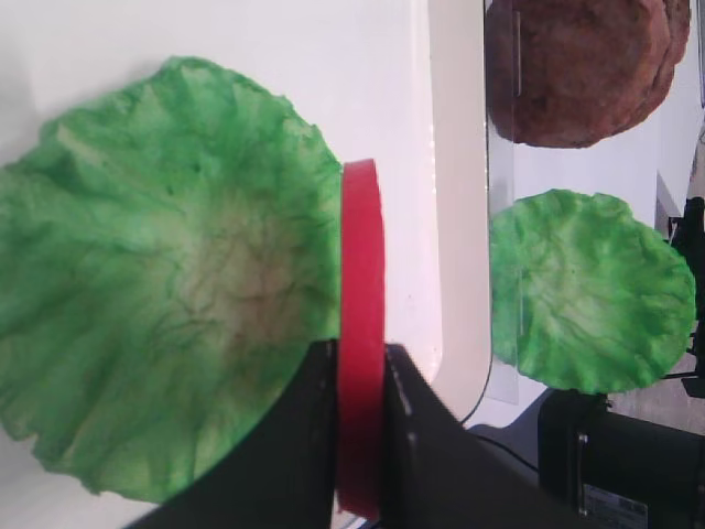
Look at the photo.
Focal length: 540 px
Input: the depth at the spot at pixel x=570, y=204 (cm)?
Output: about 29.4 cm
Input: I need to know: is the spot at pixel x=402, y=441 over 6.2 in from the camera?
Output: no
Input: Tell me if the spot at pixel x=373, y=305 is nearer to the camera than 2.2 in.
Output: no
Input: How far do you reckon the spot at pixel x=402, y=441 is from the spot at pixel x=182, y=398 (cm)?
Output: about 8.9 cm
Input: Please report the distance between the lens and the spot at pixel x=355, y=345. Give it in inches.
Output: about 3.9 in
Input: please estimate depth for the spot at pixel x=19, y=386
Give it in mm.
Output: about 117 mm
